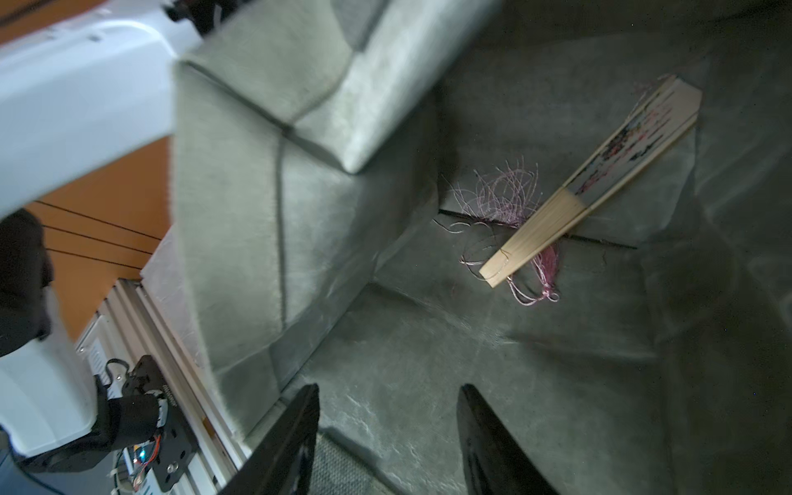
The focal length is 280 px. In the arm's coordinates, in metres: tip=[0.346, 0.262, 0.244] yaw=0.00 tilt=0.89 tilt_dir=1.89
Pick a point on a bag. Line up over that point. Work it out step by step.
Bag: at (429, 378)
Going straight down, the gripper lands at: (453, 379)
Error right in the image: about -0.017 m
Error up in the image: about 0.001 m
Image right, in the arm's axes = (cos(yaw), sin(yaw)) = (cos(0.00), sin(0.00)) = (1.000, 0.000)
Image up, in the arm's axes = (-sin(yaw), cos(yaw)) = (0.000, 1.000)
Move = error right * image right + error up * image up = -0.017 * (1.000, 0.000) + 0.001 * (0.000, 1.000) = (-0.017, 0.001) m
Goal = tip + move = (0.346, 0.262) + (-0.017, 0.001) = (0.329, 0.263) m
Length of the move = sqrt((-0.017)^2 + 0.001^2) = 0.017 m
Lined up already (within 0.02 m)? 0.017 < 0.02, so yes
